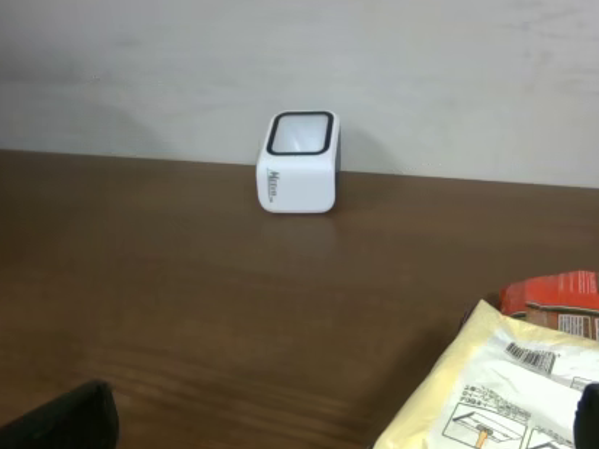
Checking the spot at <325, 425> against the spot at <264, 186>, the farther from the camera turns out to be the spot at <264, 186>.
Comparing the spot at <483, 31> with the spot at <79, 313>, the object at greater depth is the spot at <483, 31>.
Between the spot at <41, 199> and the spot at <325, 425>, the distance is 21.5 inches.
The range from the camera to the spot at <193, 25> is 25.4 inches.
Measured point to point, the spot at <483, 31> and the spot at <264, 186> are 11.9 inches apart.
The spot at <192, 184> has a depth from the camera of 26.1 inches.
In this image, the depth of the spot at <41, 199> is roughly 26.3 inches.
